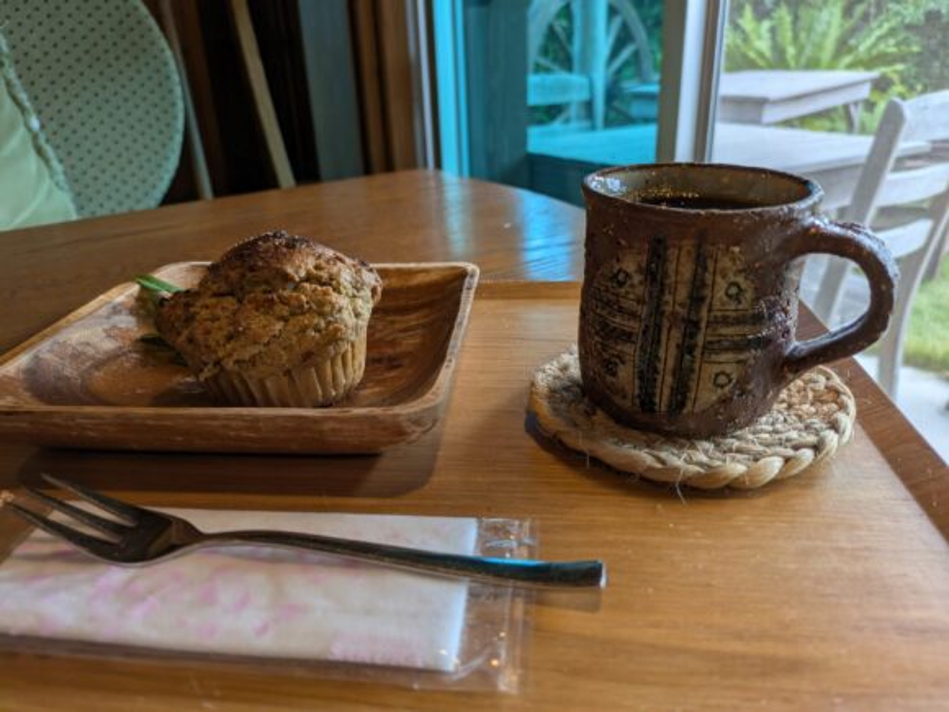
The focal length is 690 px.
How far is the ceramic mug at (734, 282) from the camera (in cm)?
23.8
